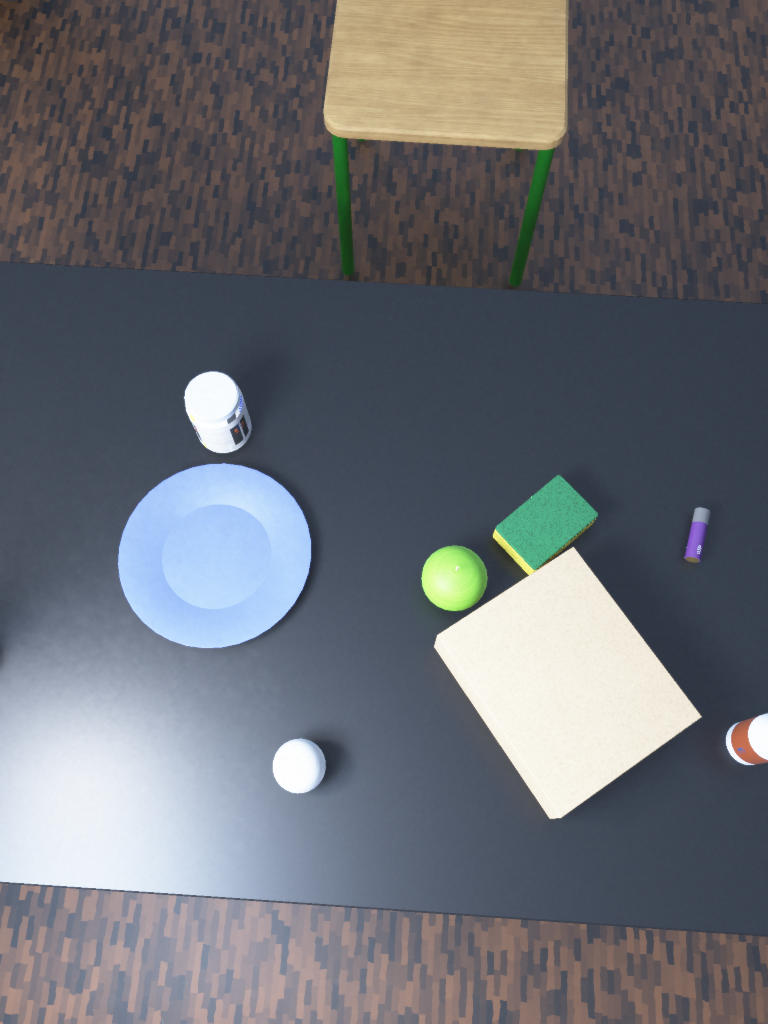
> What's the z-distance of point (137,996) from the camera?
I'd estimate 154.8 cm.
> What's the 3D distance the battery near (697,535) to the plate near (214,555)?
About 57.7 cm, straight-line.
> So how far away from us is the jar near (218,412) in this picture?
That's 103.4 cm.
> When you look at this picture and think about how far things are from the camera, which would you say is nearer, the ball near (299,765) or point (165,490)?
The ball near (299,765) is closer.
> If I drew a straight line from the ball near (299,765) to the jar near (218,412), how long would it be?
I get 40.5 cm.
